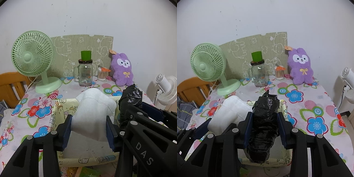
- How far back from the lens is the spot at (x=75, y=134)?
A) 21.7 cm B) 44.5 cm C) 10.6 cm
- A)
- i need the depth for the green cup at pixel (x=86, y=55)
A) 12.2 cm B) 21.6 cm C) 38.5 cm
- C)
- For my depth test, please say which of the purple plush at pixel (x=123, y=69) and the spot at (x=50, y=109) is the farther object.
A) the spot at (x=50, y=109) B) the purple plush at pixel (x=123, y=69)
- B)
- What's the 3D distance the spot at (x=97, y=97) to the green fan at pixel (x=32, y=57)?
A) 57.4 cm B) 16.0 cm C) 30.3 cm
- C)
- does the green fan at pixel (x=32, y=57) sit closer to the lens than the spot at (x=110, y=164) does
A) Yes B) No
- B)
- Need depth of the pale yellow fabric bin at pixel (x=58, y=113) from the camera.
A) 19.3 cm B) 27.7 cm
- A)
